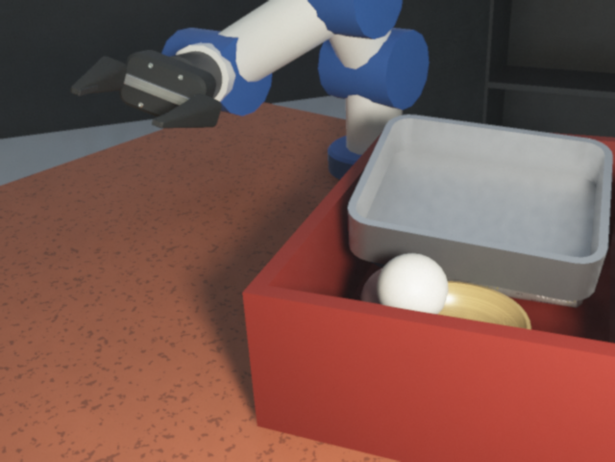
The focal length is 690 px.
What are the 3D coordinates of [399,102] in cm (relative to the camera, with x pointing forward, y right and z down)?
(88.4, 11.7, -16.4)

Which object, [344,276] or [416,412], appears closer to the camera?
[416,412]

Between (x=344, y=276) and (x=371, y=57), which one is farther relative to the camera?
(x=371, y=57)

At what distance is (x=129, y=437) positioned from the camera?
1.719ft

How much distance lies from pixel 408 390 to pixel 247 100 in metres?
0.522

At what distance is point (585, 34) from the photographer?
1901 mm

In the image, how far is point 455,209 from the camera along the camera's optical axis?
23.84 inches

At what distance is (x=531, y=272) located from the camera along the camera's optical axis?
517mm

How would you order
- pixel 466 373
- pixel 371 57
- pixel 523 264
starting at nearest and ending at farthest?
pixel 466 373
pixel 523 264
pixel 371 57

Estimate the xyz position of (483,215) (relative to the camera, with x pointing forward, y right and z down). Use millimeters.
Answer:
(598, 152, -14)

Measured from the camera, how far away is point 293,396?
19.64 inches

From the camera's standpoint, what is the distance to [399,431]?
0.476 meters

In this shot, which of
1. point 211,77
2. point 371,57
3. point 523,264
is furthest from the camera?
point 371,57

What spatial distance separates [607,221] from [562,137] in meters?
0.114

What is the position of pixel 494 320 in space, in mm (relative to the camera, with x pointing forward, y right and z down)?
(603, 163, 78)

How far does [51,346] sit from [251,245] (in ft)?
0.814

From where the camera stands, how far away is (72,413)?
55.1cm

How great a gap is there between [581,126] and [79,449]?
1.840 meters

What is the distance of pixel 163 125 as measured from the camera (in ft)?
2.056

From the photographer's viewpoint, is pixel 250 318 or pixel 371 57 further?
pixel 371 57

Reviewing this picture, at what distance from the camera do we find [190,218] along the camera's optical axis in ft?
2.839

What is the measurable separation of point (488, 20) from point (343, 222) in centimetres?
138.8

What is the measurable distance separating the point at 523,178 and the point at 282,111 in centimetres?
68.4
